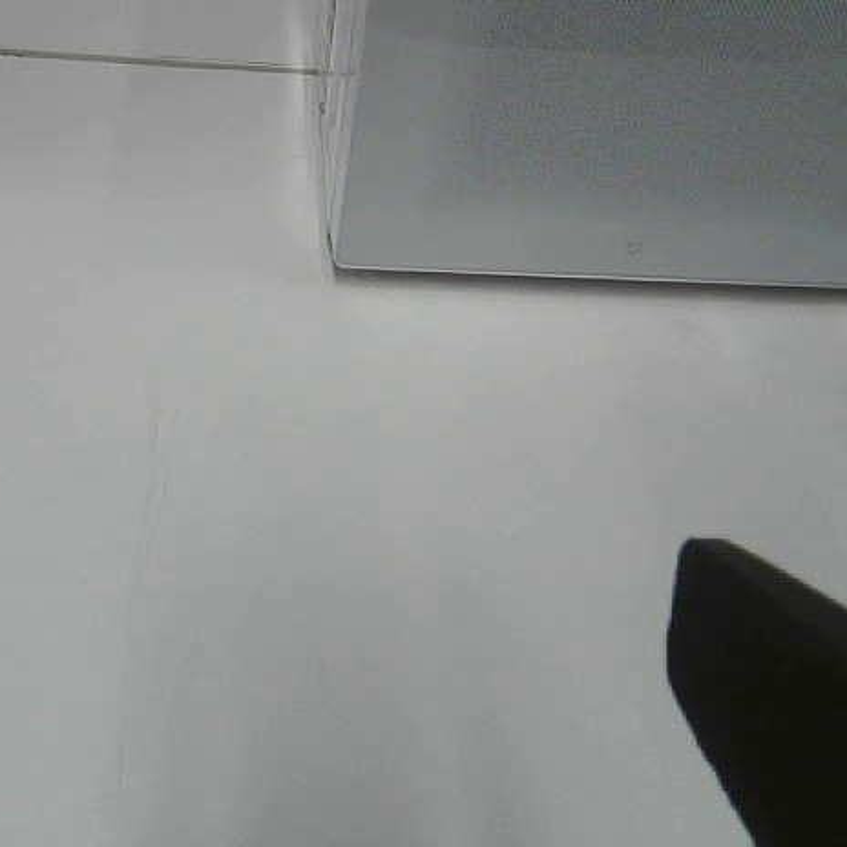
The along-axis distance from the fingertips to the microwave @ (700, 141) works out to 39 cm.
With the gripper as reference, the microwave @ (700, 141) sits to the right.
